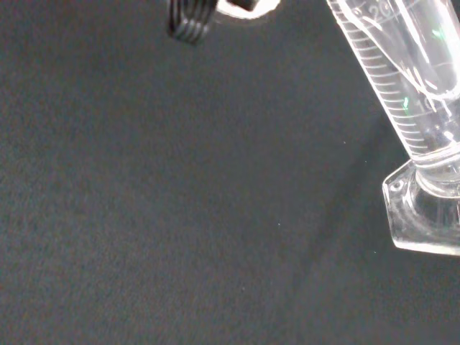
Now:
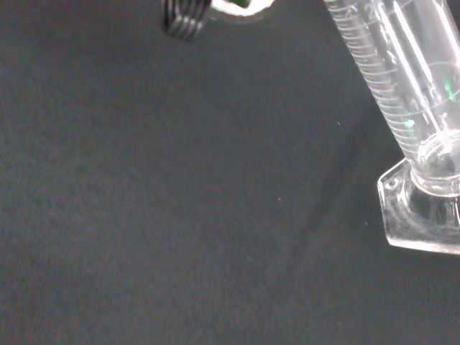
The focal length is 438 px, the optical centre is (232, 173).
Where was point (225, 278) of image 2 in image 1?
[217, 311]
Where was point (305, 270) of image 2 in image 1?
[306, 303]
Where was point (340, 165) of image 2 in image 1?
[344, 187]
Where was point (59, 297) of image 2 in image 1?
[27, 332]
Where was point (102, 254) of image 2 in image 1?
[78, 283]
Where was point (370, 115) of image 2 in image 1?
[377, 132]
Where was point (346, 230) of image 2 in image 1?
[351, 258]
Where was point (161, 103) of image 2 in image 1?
[148, 114]
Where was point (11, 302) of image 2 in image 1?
out of view
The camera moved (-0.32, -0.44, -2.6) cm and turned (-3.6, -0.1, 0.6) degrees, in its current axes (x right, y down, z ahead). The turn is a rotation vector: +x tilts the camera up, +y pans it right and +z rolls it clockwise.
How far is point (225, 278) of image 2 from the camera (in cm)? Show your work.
In image 1: (217, 311)
Lens distortion: small
Without the rotation = (217, 311) rotated by (3.6, 0.1, -0.6) degrees = (219, 281)
Shift in x = 219 - 225 = -6 px, too small to triangulate
Depth ≈ 29.2 cm
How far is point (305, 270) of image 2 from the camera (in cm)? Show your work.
In image 1: (306, 303)
Lens distortion: small
Without the rotation = (306, 303) rotated by (3.6, 0.1, -0.6) degrees = (307, 273)
Shift in y = 273 - 270 = 3 px, too small to triangulate
Depth ≈ 31.0 cm
